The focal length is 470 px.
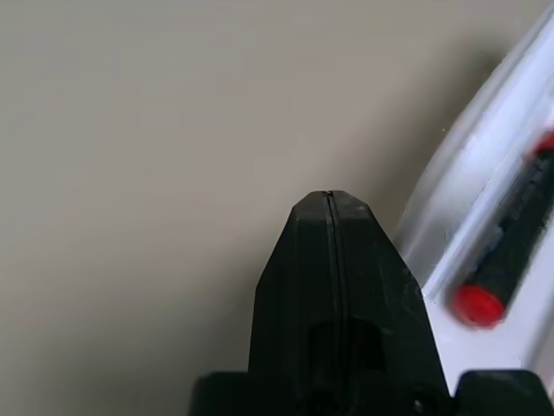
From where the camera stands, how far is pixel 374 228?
10.3 centimetres

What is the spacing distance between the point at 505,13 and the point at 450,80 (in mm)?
82

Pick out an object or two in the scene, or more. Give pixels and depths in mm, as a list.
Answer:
- marker [520,223]: 182 mm

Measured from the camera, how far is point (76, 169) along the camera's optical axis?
0.18m

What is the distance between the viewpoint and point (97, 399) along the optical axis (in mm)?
140

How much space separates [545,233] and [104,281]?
0.557 feet

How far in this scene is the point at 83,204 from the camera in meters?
0.17

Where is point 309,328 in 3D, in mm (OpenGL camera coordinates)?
(6, -20, -80)

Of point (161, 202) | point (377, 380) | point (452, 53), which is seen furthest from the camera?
point (452, 53)

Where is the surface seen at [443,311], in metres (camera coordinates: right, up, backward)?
(0.061, -0.038, -0.169)

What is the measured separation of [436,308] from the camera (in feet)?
0.56

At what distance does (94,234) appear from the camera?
0.17m

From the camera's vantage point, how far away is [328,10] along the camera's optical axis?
251 mm

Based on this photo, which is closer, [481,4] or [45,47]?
[45,47]

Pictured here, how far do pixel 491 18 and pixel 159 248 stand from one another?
0.23m

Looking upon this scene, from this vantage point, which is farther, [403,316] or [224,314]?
[224,314]

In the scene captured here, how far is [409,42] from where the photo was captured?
24.6 cm

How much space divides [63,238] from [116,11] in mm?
126
